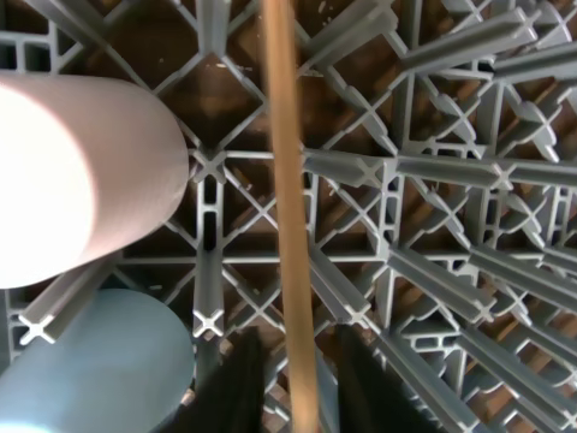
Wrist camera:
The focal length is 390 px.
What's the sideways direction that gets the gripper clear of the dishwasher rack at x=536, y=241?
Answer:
left
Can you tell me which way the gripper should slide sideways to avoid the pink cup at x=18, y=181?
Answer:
right
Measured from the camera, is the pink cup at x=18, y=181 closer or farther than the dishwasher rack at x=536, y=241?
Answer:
closer
